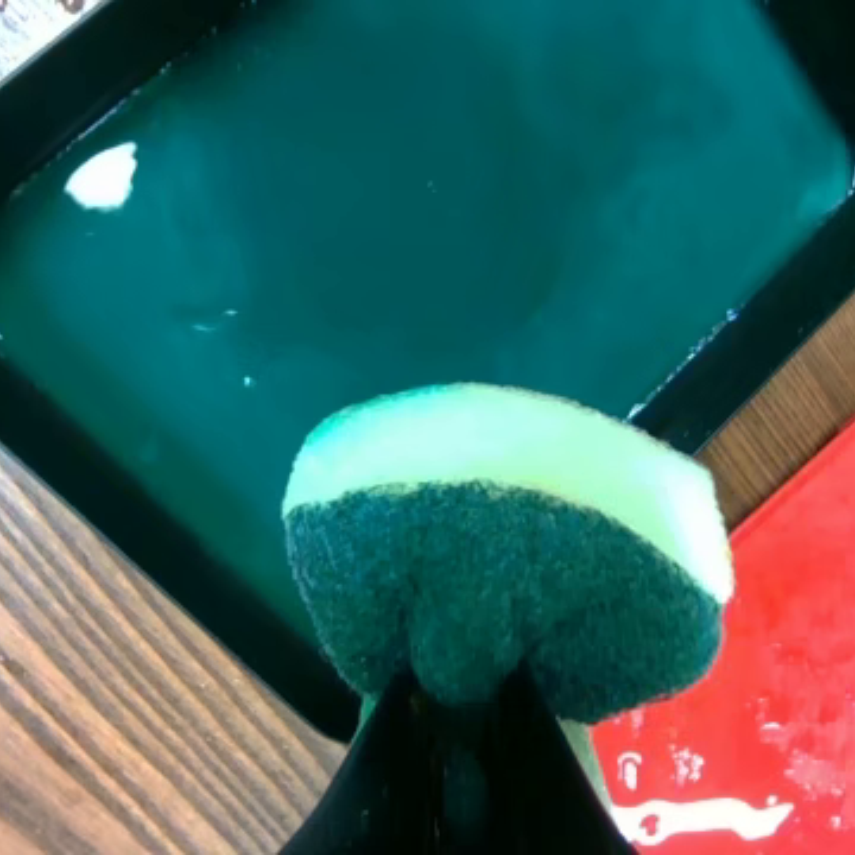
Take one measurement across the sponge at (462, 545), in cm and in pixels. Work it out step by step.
True size ≈ 4.8 cm
Opposite edges: (286, 524), (731, 577)
Size in the image = sqrt((731 - 286)^2 + (577 - 524)^2) = 448 px
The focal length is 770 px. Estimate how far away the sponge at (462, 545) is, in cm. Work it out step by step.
Depth = focal length * true size / size in the image = 770 * 4.8 / 448 = 8.2 cm
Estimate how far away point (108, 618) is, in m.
0.23
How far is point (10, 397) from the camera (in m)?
0.20
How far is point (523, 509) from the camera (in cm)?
7.5
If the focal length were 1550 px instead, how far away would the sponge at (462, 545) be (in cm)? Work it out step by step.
Depth = focal length * true size / size in the image = 1550 * 4.8 / 448 = 16.6 cm
